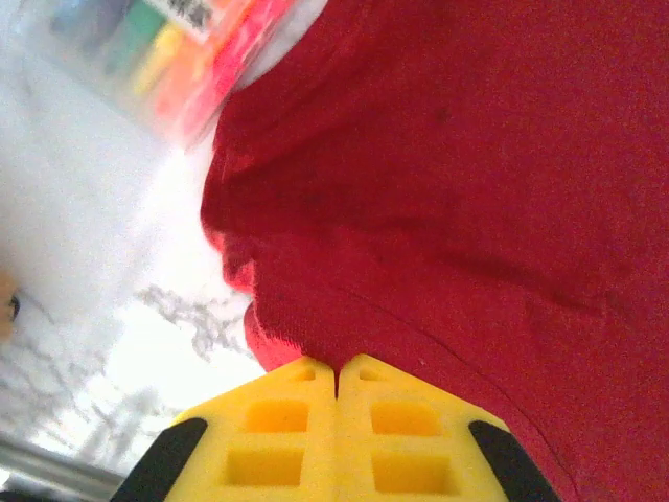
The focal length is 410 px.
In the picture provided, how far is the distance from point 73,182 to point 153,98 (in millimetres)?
64

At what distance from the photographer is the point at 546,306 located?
275 millimetres

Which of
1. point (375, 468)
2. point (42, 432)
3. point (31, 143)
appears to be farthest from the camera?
point (42, 432)

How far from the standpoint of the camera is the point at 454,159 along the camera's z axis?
10.05 inches

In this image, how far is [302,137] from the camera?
23.3 centimetres

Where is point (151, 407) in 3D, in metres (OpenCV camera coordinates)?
(-0.113, 0.098, 0.252)

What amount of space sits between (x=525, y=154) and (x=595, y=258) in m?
0.091

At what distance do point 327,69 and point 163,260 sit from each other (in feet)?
0.475

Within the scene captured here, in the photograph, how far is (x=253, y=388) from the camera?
7.4 centimetres

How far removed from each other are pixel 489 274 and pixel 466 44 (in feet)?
0.471

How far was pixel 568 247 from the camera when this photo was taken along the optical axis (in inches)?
10.95

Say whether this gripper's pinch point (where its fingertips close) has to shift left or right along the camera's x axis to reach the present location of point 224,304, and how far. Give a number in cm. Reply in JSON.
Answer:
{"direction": "left", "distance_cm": 6.7}

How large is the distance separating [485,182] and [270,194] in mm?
137

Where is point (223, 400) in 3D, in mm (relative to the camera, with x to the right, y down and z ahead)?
(-19, 26, 70)

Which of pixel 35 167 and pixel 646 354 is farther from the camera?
pixel 646 354

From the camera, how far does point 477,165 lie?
10.19 inches

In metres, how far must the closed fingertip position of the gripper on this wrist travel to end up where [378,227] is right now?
0.164

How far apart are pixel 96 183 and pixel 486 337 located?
0.250m

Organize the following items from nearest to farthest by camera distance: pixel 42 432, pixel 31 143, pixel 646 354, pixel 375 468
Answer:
pixel 375 468
pixel 31 143
pixel 42 432
pixel 646 354

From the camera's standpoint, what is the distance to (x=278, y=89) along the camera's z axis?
0.747ft

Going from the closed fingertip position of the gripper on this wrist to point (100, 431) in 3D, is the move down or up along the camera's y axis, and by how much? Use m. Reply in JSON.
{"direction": "down", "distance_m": 0.082}

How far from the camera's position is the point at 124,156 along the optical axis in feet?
0.735

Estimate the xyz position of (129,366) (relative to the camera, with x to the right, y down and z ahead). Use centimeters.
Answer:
(-12.3, 7.1, 24.5)

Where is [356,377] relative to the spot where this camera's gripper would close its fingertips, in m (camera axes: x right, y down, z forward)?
(0.004, -0.005, -0.016)

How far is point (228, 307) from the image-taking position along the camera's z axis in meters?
0.249

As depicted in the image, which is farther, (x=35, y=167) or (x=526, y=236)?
(x=526, y=236)

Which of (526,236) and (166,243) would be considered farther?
(526,236)
